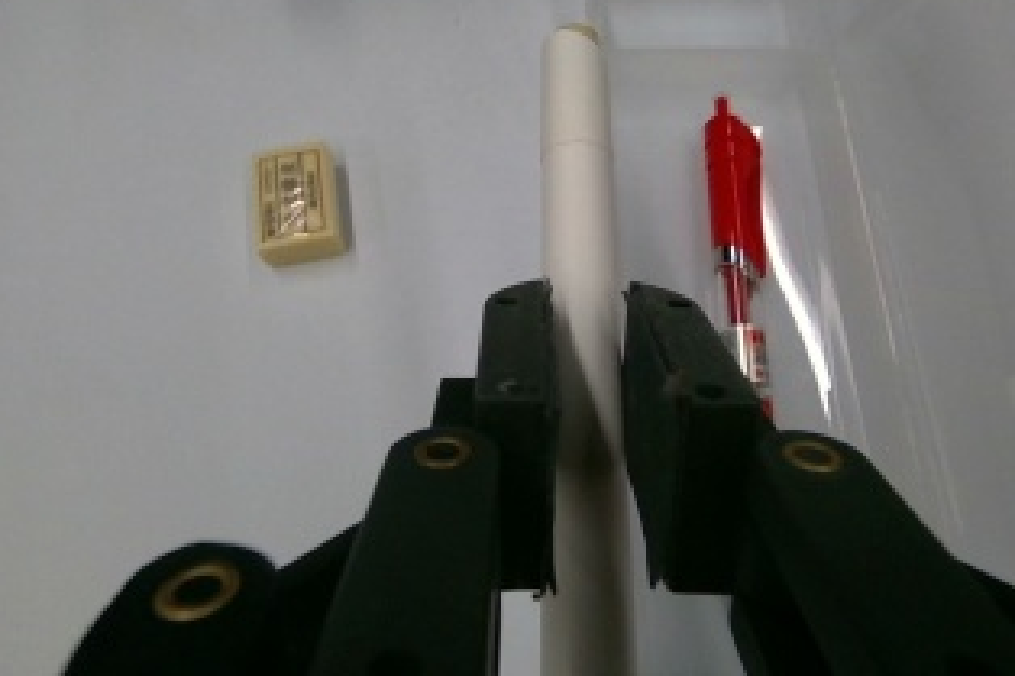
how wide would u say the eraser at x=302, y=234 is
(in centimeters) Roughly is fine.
2 centimeters
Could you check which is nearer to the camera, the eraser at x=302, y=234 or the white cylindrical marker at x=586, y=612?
The white cylindrical marker
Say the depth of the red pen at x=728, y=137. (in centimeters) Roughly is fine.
21 centimeters
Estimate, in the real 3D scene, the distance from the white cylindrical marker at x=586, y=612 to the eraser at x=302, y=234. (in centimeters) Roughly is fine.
14 centimeters
